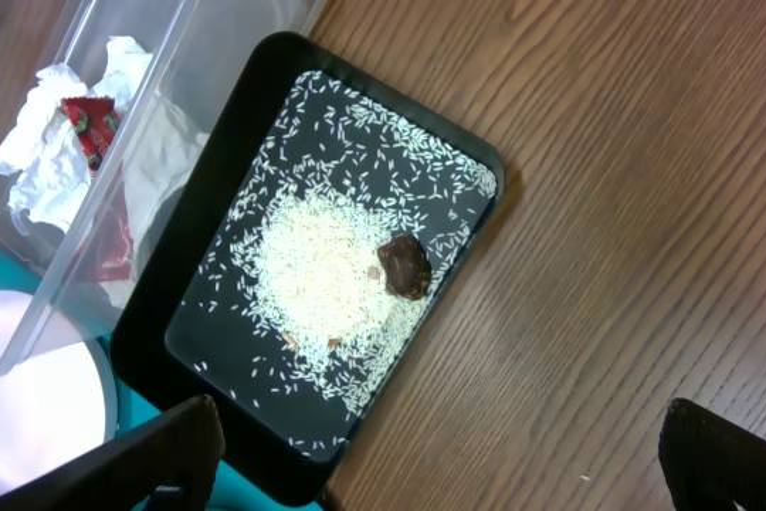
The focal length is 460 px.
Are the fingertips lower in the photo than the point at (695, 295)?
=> Yes.
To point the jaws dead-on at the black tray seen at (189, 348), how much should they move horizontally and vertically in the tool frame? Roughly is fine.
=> Aligning the claw with the black tray seen at (189, 348) in the end effector's frame takes 20 cm to the left and 15 cm down.
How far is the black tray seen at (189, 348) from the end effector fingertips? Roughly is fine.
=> The black tray seen at (189, 348) is 33 cm away.
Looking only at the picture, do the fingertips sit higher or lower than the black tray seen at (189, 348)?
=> The fingertips are lower in the picture.
